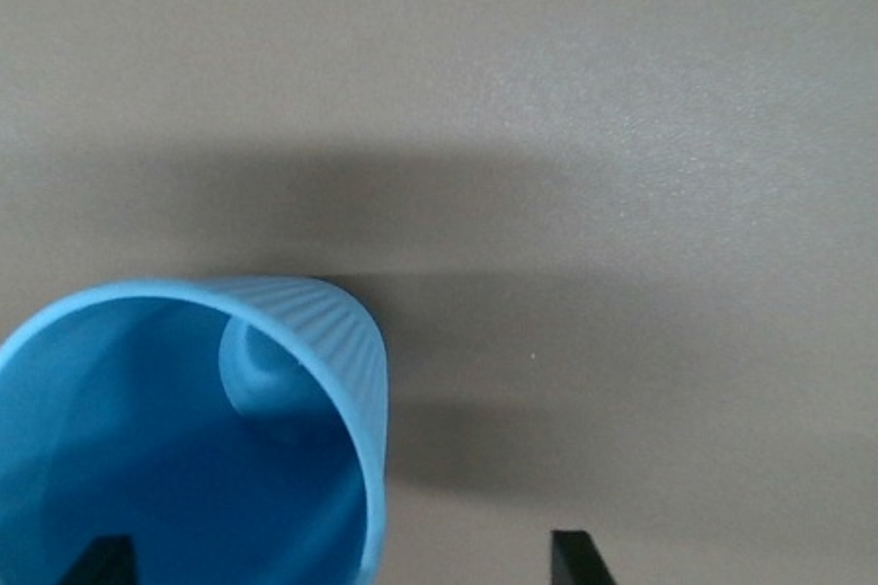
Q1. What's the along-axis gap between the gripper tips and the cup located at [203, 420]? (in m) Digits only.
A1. 0.072

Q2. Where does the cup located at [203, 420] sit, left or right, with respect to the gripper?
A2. left

